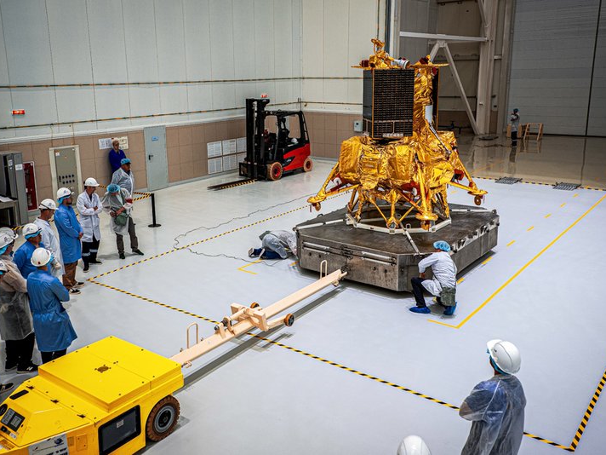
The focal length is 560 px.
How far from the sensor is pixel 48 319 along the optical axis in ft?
19.9

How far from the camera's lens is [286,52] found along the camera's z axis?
70.9 feet

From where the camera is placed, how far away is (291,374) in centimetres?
676

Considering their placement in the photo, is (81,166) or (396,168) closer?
(396,168)

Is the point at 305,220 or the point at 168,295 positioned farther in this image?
the point at 305,220

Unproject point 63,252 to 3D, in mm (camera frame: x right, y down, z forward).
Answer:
(-3794, 397, 8819)

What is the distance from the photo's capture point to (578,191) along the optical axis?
55.0ft

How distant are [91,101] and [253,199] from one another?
200 inches

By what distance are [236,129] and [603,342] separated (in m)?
14.6

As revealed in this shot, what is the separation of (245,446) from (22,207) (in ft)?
33.3

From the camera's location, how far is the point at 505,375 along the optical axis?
4.25 metres

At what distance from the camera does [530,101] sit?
29312 mm

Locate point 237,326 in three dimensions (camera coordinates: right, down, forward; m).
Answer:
(-0.85, 1.28, 7.27)

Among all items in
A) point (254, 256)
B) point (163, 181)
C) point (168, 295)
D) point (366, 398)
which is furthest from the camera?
point (163, 181)

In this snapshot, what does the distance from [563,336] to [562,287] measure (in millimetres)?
2005

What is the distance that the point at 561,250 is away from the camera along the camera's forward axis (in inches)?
449

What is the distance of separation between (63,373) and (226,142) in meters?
14.9

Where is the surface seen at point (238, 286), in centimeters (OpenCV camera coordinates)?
(-109, 101, 955)

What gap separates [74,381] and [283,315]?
12.3 ft

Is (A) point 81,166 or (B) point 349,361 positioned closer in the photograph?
(B) point 349,361

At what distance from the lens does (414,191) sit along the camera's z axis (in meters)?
10.6

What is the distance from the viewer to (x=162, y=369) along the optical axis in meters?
5.46

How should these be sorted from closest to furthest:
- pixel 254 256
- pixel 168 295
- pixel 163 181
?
pixel 168 295 < pixel 254 256 < pixel 163 181
